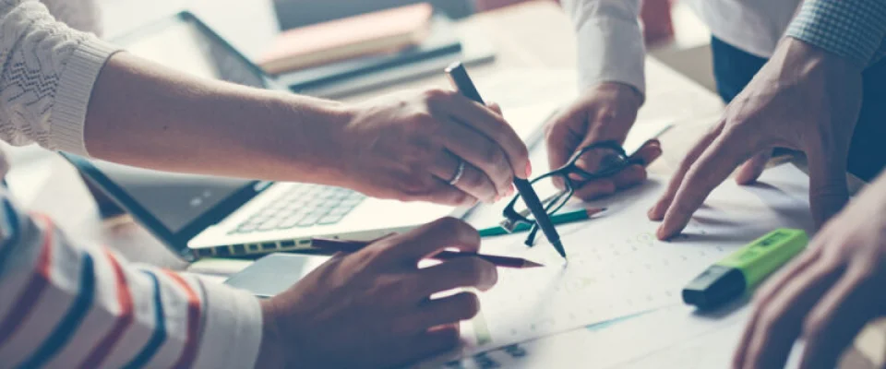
Could you estimate how far the black pen near [520, 184] is from the camera?
Answer: 81.6 centimeters
Give me the range from the camera to the pencil near [438, 256].
Answer: 77.4 centimeters
How far away from the viewer does the eyeglasses near [569, 180] sit?
Answer: 88.7 centimeters
I'm trying to figure out if the spot at pixel [142, 41] or the spot at pixel [358, 175] is closer to the camera. Which?
Answer: the spot at pixel [358, 175]
